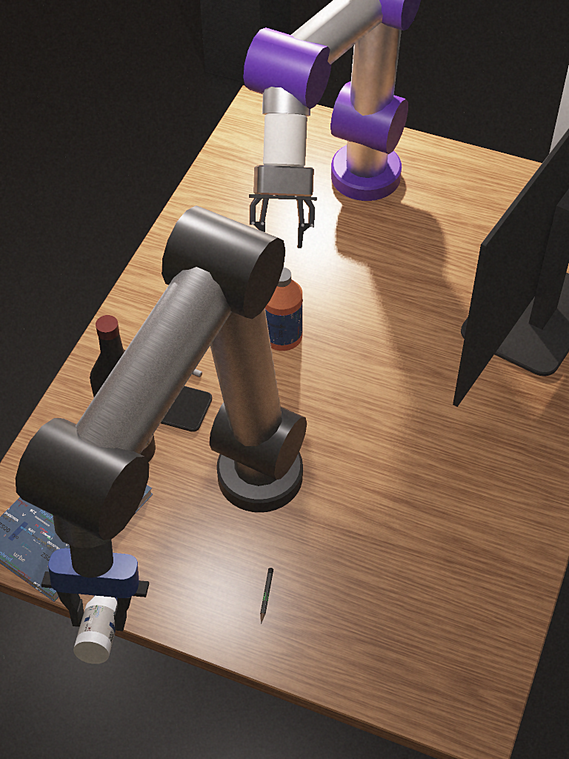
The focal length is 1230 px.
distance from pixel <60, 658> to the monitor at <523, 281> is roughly 1.39 m
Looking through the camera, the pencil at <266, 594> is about 1.72 m away.
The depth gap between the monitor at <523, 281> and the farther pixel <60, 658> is 0.81 m.
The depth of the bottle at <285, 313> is 1.92 m.
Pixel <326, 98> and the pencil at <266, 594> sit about 2.34 m from each other.
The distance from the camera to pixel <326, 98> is 3.75 m.
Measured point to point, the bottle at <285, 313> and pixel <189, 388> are 0.19 m apart.
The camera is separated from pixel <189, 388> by 1.94 m.
